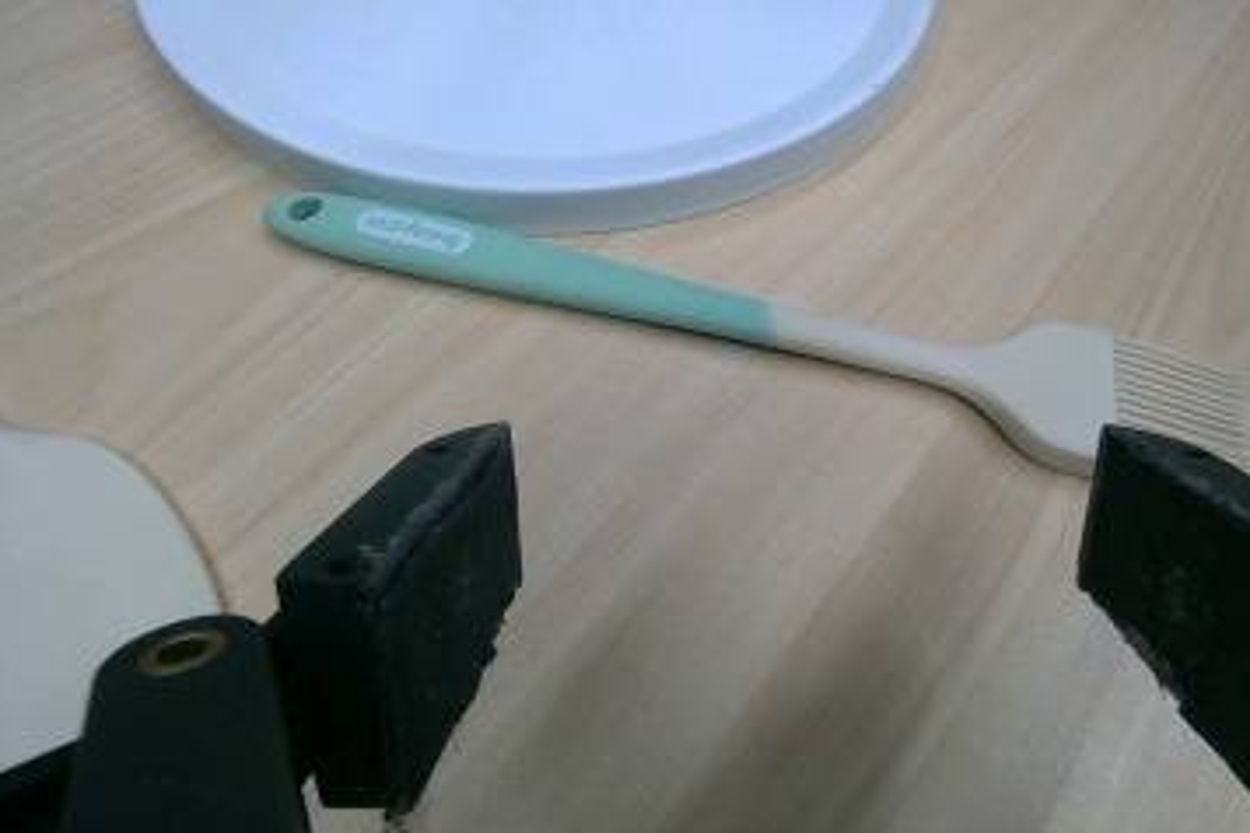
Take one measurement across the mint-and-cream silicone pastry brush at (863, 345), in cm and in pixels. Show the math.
Real size ≈ 20.2 cm
Edges: (277, 200), (1245, 441)
Apparent size = sqrt((1245 - 277)^2 + (441 - 200)^2) = 998 px
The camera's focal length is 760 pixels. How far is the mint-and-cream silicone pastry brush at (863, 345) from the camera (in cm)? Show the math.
Depth = focal length * real size / apparent size = 760 * 20.2 / 998 = 15.4 cm
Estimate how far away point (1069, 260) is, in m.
0.175
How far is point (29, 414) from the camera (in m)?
0.137
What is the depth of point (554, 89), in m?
0.176
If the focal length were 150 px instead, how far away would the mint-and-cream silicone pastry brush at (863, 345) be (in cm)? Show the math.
Depth = focal length * real size / apparent size = 150 * 20.2 / 998 = 3.0 cm
